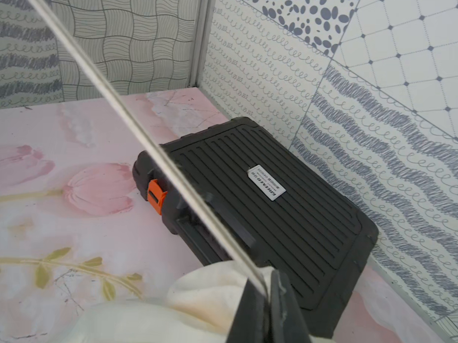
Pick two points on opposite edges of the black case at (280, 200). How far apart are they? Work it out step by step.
Actual size: about 35.8 cm
Endpoints: (220, 124), (352, 290)
Apparent size = sqrt((352 - 220)^2 + (290 - 124)^2) = 212 px
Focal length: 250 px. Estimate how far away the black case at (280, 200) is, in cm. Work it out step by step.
Distance = focal length * actual size / apparent size = 250 * 35.8 / 212 = 42.2 cm
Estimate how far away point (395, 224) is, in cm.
47.0
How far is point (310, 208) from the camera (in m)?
0.435
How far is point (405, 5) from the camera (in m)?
0.382
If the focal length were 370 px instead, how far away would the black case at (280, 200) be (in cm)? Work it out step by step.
Distance = focal length * actual size / apparent size = 370 * 35.8 / 212 = 62.5 cm
